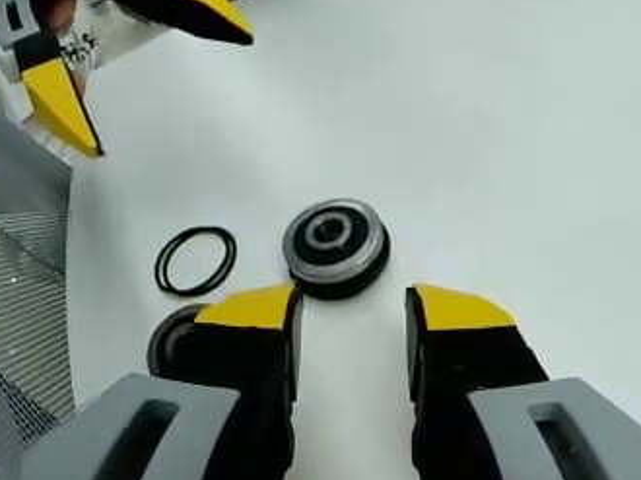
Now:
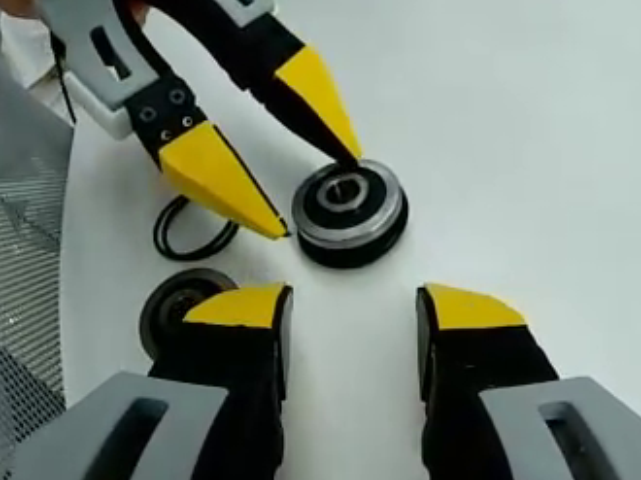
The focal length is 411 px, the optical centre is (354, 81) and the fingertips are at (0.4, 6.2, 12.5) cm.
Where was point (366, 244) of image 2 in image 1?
[351, 278]
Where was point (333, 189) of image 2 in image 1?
[319, 228]
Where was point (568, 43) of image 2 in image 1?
[547, 69]
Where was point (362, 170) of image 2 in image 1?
[345, 209]
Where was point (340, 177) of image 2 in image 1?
[326, 216]
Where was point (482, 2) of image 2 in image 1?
[462, 31]
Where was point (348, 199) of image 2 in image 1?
[333, 237]
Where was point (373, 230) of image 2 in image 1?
[358, 264]
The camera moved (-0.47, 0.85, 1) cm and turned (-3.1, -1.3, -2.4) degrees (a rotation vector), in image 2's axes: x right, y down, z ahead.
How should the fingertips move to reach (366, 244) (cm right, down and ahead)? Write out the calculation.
Match in image 1: (351, 278)
Lens distortion: too large to triangulate
Estimated depth ≈ 13.3 cm
Right of the camera ≈ 0.4 cm
Down from the camera ≈ 5.6 cm
From the fingertips = (right, down, depth) - fingertips = (0.4, 5.6, 13.3) - (0.4, 6.2, 12.5) = (0.0, -0.6, 0.8) cm
Would the fingertips close on that exact spot? maybe
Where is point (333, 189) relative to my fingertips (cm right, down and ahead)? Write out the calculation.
Match in image 1: (319, 228)
Lens distortion: too large to triangulate
Estimated depth ≈ 15.0 cm
Right of the camera = (x - centre x) × depth / focal length = (333 - 354) × 15.0 / 411 = -0.8 cm
Down from the camera = (y - centre y) × depth / focal length = (189 - 81) × 15.0 / 411 = 3.9 cm
From the fingertips = (right, down, depth) - fingertips = (-0.8, 3.9, 15.0) - (0.4, 6.2, 12.5) = (-1.2, -2.3, 2.5) cm
Would the fingertips close on that exact spot? no
